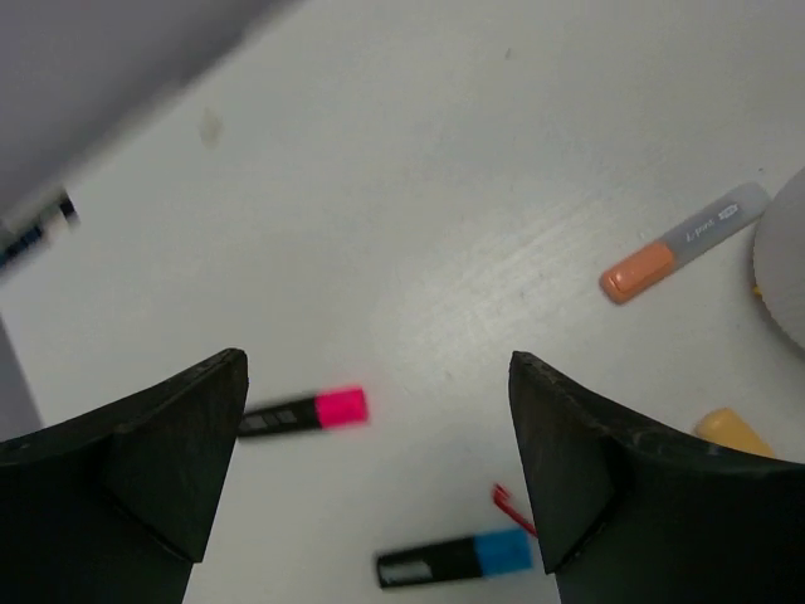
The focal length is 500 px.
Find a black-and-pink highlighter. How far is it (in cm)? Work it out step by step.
Location: (328, 409)
Edges: (298, 397), (304, 430)
Size in the image = √((304 - 298)² + (430 - 397)²) = 34 px
Physical size ≈ 2.5 cm
Distance from the camera = focal length · physical size / size in the image = 500 · 2.5 / 34 = 36.8 cm
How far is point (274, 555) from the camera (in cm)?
36.5
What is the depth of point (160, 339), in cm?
42.0
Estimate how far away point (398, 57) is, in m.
0.414
